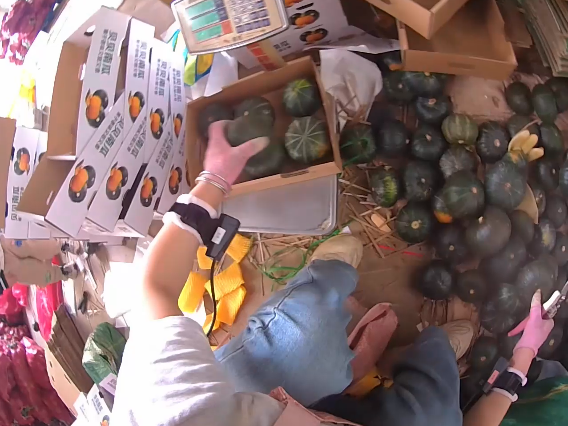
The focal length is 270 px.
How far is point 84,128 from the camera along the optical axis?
41.7 centimetres

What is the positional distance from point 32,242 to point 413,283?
56.52 inches

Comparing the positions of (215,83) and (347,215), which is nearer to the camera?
(347,215)

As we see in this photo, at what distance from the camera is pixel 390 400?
277 mm

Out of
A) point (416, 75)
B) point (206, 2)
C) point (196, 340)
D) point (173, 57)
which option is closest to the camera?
point (196, 340)

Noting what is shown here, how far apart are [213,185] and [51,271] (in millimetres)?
1200

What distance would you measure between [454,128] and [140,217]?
2.449ft

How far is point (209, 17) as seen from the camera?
414 millimetres

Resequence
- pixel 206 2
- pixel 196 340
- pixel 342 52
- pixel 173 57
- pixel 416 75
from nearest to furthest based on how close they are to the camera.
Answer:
1. pixel 196 340
2. pixel 206 2
3. pixel 416 75
4. pixel 342 52
5. pixel 173 57

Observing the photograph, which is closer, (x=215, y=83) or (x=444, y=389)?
(x=444, y=389)

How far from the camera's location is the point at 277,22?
0.40m

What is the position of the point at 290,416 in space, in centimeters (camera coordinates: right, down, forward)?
(0.8, 16.7, 17.9)

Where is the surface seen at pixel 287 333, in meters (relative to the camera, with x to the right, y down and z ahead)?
(0.005, 0.126, 0.265)

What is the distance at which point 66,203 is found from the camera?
40.0 centimetres

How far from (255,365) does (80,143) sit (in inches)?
19.87

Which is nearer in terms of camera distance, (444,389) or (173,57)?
(444,389)

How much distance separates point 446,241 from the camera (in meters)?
0.54

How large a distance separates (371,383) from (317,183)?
543 millimetres

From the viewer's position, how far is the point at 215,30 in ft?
1.43

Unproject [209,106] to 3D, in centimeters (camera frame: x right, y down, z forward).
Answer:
(-18.4, -26.5, 62.5)

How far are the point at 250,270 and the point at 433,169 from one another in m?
0.55

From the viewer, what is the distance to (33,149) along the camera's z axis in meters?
0.54

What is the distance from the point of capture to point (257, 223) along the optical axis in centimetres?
66.4
